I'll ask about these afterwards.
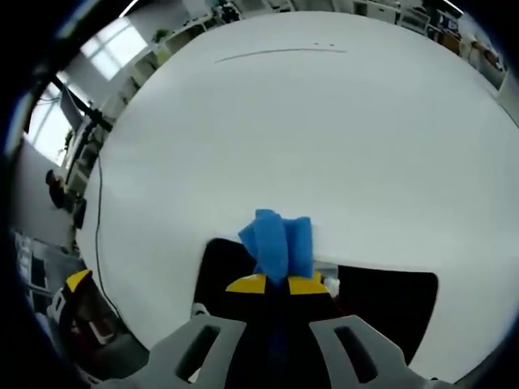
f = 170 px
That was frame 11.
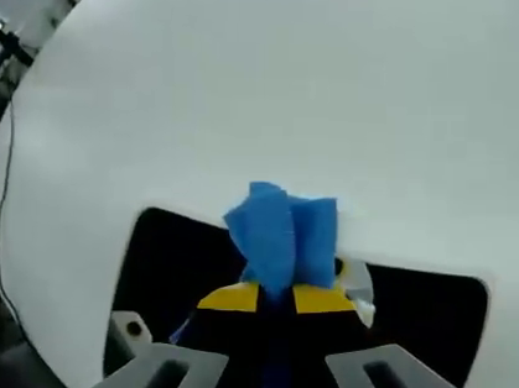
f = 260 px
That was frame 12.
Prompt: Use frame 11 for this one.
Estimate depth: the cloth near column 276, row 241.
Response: approximately 11 centimeters

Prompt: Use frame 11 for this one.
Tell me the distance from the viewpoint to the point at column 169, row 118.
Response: approximately 28 centimeters

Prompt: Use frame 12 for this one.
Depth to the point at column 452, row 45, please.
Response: approximately 15 centimeters

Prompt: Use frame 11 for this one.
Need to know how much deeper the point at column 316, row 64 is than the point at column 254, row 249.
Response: approximately 11 centimeters

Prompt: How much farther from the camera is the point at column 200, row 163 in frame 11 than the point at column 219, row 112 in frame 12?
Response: 3 centimeters

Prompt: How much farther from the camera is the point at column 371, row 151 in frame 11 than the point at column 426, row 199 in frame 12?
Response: 3 centimeters

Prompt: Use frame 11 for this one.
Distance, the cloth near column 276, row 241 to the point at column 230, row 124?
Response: approximately 18 centimeters

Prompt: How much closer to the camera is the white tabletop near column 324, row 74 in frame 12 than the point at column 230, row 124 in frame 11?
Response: 5 centimeters

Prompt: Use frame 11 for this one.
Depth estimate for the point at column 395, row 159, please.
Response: approximately 15 centimeters

